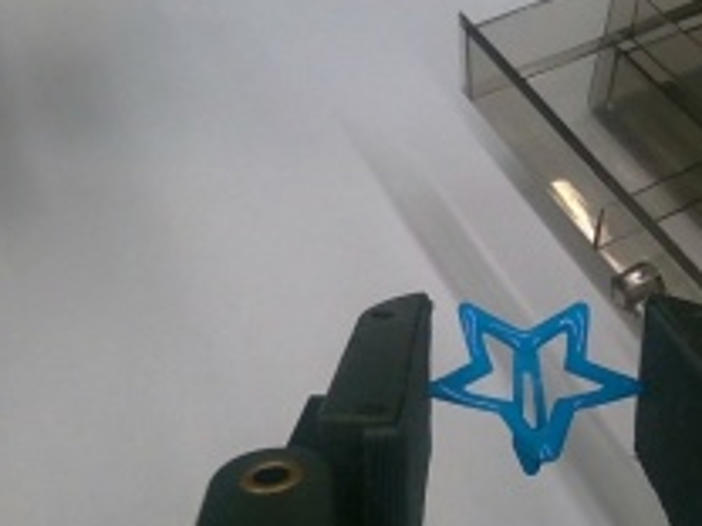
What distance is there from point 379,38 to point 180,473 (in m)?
0.21

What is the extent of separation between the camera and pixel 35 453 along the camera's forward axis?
0.22 m

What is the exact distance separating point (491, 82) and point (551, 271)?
66 millimetres

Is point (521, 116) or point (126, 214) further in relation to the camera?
point (126, 214)

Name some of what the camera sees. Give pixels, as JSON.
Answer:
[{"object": "small metal knob", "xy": [639, 284]}, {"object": "little blue star", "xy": [528, 375]}]

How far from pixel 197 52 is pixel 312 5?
58 mm

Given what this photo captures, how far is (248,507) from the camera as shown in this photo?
0.06 meters

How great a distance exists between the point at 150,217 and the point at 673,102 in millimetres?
184

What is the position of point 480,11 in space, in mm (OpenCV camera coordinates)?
(60, -114, 336)

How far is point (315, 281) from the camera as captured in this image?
9.69 inches

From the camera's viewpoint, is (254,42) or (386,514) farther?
(254,42)

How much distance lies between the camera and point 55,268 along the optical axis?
0.845 ft

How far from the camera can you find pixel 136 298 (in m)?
0.25

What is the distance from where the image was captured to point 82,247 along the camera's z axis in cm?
26.2

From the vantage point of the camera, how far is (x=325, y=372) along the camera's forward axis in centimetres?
22.4

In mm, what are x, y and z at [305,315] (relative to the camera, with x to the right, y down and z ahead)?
(-14, 17, 238)

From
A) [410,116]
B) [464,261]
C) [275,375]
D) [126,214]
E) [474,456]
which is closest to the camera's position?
[474,456]

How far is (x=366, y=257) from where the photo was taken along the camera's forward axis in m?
0.25
